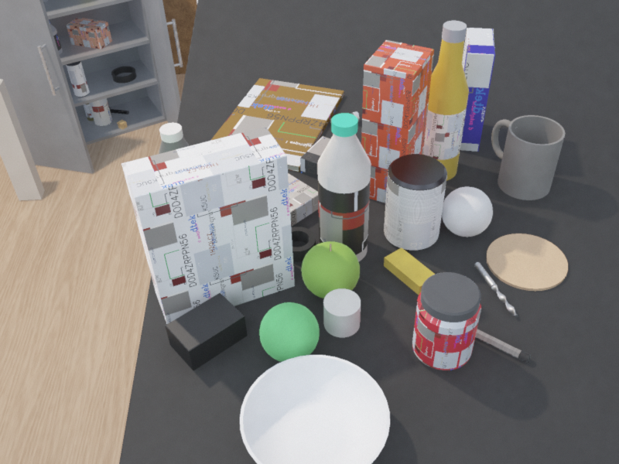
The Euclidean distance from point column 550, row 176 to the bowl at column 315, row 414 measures 19.3 inches.
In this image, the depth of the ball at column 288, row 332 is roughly 27.9 inches.
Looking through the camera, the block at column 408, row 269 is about 32.9 inches away.
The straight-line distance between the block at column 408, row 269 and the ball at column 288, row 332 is 8.0 inches.
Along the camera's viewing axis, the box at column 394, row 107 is 33.4 inches out.
